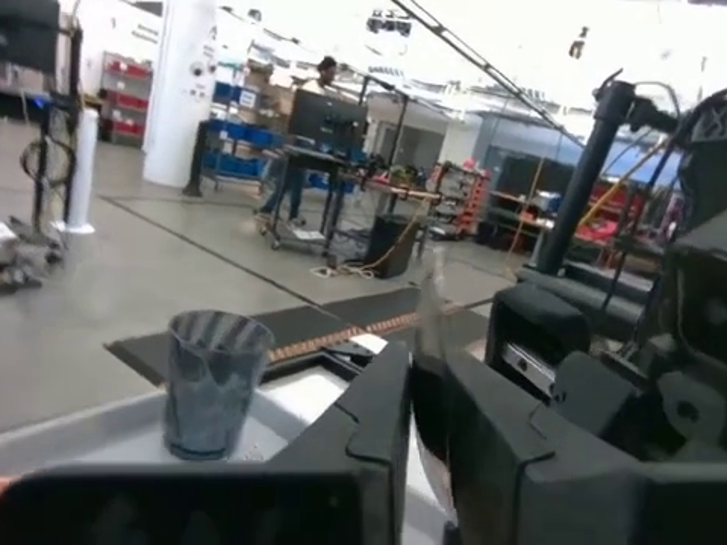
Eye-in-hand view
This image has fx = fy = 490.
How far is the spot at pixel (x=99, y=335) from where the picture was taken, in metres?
Around 2.325 metres.

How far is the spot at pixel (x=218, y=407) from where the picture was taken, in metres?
Around 0.412 metres.

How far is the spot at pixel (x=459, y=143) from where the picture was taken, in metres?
Around 5.519 metres.

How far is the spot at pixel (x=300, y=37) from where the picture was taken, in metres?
Around 5.542 metres.

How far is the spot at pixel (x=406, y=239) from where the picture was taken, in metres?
Around 4.325 metres.

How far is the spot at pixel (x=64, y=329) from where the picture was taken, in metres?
Around 2.311 metres.

